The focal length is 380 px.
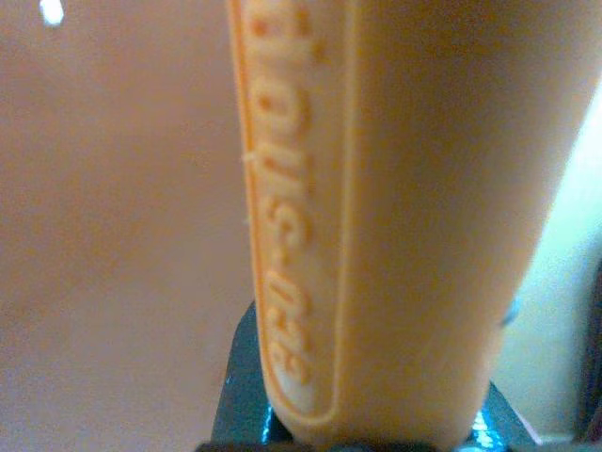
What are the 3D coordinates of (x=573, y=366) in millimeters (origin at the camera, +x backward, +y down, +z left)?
(-852, 317, -601)

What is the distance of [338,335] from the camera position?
0.058 metres

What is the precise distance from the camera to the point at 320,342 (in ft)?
0.198

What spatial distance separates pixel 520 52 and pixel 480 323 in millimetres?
35

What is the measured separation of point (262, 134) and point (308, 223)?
0.046ft

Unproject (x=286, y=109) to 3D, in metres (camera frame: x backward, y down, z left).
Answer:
(-0.049, -0.015, 0.002)

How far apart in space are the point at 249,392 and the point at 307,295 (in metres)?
0.026

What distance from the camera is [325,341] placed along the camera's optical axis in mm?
60

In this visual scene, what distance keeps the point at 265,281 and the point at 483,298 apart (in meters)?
0.033

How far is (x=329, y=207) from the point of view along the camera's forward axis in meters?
0.051

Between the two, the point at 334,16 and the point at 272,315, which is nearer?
the point at 334,16

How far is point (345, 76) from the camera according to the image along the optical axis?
4.3 centimetres

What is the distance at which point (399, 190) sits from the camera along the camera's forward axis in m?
0.047

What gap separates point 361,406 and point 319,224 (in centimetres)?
3.1

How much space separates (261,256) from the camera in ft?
0.207

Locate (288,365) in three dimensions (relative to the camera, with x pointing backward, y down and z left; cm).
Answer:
(-6.6, 2.4, 0.3)

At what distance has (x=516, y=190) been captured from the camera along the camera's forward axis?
4.6cm

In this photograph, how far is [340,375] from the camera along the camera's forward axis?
0.061m

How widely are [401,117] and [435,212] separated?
0.012 metres
